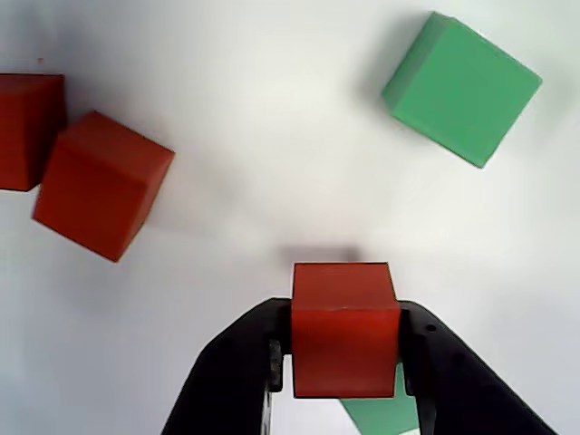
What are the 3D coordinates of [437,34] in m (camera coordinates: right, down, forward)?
(0.021, -0.034, 0.086)

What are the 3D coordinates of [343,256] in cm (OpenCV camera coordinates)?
(0.4, 1.0, 11.9)

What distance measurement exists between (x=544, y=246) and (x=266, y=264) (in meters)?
0.071

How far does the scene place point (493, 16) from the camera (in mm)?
99

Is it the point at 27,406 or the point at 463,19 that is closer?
the point at 463,19

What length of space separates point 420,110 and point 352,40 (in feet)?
0.082

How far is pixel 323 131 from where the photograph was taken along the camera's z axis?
10.9 cm

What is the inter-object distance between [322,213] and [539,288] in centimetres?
6.2

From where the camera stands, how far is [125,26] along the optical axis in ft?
0.327

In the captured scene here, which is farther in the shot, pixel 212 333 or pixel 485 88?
pixel 212 333

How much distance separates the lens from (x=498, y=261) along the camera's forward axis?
0.119m

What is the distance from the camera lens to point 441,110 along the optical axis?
3.48 inches

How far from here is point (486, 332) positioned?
0.415ft

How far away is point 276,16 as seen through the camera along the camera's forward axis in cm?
9.9

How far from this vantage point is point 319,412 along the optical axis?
0.137 metres

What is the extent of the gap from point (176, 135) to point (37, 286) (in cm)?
6.9

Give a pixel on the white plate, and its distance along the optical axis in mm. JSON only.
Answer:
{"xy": [271, 135], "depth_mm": 109}

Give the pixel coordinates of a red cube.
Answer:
(344, 348)
